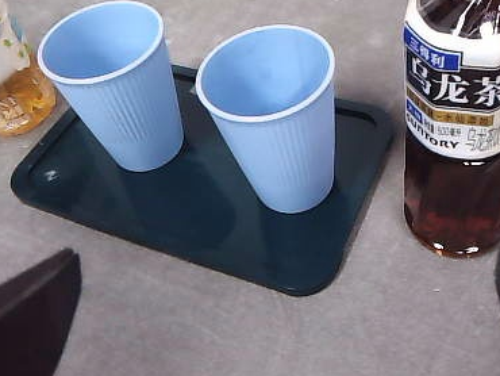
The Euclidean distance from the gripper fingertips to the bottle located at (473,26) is 17 cm.
